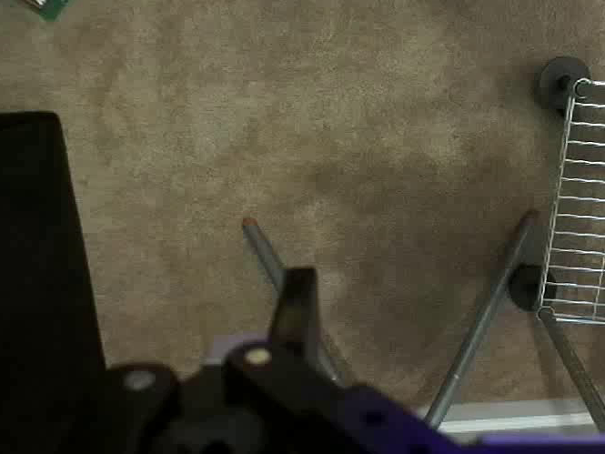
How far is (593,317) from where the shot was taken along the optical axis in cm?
126.1

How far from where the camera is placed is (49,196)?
4.257ft

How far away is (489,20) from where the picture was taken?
1203mm

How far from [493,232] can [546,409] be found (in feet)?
1.344

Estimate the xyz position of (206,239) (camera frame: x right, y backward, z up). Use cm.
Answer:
(-19.4, -139.5, -2.6)

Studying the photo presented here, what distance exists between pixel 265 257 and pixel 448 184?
393mm

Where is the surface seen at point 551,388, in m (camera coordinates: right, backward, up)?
(0.530, -1.368, -0.344)

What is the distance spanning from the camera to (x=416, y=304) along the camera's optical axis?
54.00 inches

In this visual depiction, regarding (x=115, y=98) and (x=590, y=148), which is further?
(x=115, y=98)

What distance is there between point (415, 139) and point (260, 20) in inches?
14.37

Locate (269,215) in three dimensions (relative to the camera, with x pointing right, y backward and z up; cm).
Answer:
(-6.4, -136.4, 2.4)

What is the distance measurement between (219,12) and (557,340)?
0.834 metres

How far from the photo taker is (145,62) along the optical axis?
130.7cm

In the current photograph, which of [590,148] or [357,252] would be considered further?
[357,252]

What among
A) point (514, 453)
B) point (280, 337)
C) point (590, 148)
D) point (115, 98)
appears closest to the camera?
point (514, 453)

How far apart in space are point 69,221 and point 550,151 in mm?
949

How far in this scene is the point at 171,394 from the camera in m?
0.109

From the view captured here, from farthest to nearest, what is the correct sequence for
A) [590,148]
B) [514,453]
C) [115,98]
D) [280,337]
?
[115,98] → [590,148] → [280,337] → [514,453]

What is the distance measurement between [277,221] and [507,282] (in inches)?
18.63

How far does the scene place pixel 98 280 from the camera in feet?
4.747

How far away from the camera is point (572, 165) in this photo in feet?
3.960

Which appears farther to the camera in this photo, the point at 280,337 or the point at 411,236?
the point at 411,236

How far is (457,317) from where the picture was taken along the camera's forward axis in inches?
53.81
